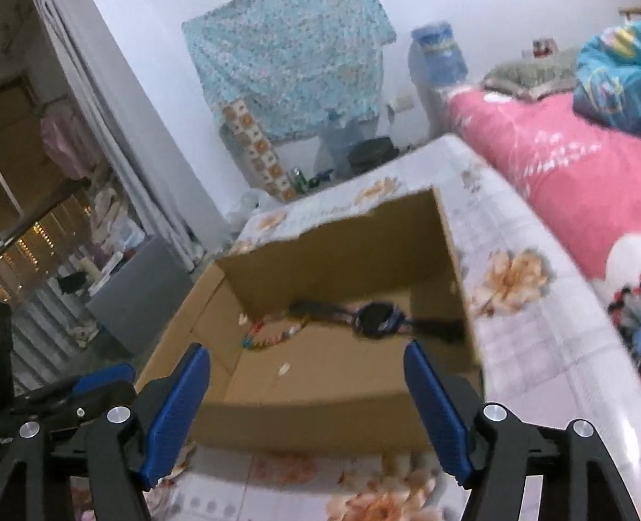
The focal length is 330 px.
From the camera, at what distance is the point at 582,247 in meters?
0.262

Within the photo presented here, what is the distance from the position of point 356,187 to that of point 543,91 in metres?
0.507

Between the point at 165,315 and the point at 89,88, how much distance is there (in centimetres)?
144.0

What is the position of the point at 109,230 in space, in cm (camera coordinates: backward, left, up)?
(-172.7, 129.7, 18.8)

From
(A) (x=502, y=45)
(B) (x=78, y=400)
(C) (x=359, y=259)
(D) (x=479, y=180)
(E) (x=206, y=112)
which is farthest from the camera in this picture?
(E) (x=206, y=112)

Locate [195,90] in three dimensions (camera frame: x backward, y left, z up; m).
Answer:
(-1.920, 0.845, 1.167)

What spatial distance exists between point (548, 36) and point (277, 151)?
206.5 cm

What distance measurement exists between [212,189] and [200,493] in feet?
6.088

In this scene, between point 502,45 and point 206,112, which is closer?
point 502,45

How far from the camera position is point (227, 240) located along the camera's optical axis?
6.356ft

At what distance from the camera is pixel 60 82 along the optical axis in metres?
1.733

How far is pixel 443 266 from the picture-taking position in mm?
363

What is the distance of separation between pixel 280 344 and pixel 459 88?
2.902 feet

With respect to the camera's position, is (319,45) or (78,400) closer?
(78,400)

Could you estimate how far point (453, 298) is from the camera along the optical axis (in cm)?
33.1

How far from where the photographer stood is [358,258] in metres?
0.380

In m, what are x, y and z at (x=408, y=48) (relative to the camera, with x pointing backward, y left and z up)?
(-1.671, -0.549, 1.299)

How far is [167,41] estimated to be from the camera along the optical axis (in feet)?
5.564

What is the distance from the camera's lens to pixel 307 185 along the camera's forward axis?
219.2cm

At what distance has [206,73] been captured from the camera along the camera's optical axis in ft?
6.287

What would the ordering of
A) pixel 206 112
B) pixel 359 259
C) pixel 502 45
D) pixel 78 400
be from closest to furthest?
pixel 78 400
pixel 359 259
pixel 502 45
pixel 206 112

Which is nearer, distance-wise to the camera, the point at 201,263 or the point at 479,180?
the point at 479,180

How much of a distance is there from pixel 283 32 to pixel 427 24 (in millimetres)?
900
